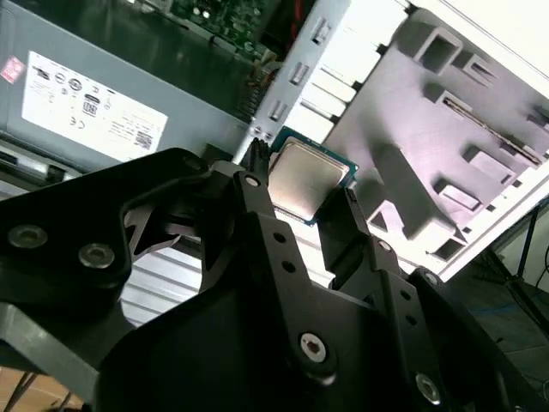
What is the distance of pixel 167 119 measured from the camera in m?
0.202

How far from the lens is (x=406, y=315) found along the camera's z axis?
0.086m

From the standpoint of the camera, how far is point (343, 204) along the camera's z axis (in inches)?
5.79

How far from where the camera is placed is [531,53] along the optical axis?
1.053 ft

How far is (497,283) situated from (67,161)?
193.7 cm

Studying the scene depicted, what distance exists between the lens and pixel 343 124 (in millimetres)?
361

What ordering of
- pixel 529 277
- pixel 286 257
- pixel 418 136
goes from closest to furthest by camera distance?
1. pixel 286 257
2. pixel 418 136
3. pixel 529 277

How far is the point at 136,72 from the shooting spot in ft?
0.615

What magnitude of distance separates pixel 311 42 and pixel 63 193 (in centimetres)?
13.3

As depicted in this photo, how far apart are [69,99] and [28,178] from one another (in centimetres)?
6.0

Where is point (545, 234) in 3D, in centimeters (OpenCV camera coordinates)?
(108.9, 12.3, 134.1)

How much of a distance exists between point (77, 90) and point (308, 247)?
33.6 centimetres

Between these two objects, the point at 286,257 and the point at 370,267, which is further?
the point at 370,267

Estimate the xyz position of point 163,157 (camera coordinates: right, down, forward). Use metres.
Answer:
(-0.033, -0.014, 0.102)

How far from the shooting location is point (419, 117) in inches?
13.88

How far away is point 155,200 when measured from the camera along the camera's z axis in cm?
9.1

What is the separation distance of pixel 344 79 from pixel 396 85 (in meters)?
0.052

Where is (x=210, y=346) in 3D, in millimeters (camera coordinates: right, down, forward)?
(-12, 26, 62)

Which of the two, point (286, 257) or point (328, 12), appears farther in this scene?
point (328, 12)

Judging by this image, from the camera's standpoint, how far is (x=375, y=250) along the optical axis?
0.115 metres

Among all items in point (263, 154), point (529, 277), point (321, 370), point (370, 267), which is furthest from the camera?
point (529, 277)

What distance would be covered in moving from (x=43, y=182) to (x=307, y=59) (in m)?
0.180

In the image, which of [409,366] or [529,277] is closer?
[409,366]
